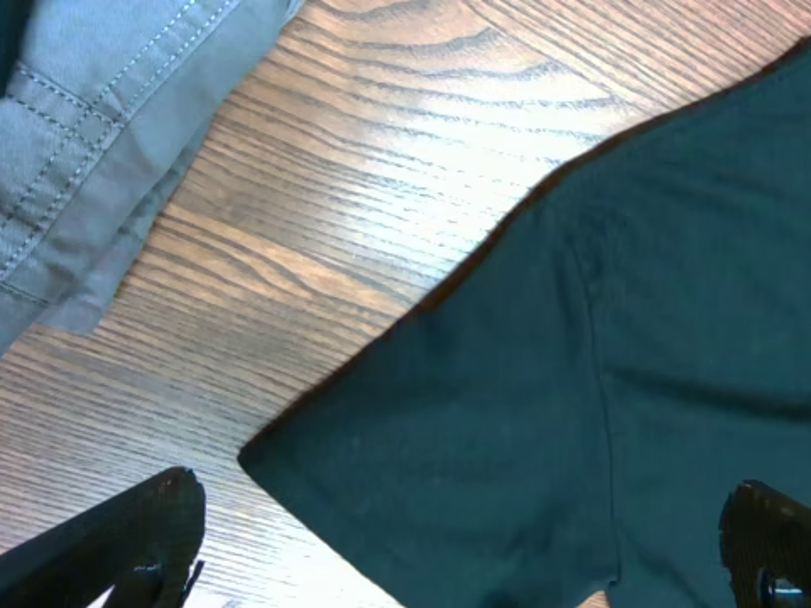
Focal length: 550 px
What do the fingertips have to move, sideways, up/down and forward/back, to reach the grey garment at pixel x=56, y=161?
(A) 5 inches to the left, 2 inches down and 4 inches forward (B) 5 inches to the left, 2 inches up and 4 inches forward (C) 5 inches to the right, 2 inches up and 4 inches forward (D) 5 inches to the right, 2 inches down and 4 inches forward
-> B
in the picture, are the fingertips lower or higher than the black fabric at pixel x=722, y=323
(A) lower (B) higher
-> A
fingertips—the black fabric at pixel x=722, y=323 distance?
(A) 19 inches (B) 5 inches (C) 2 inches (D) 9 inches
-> D
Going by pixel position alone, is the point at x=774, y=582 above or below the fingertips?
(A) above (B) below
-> B
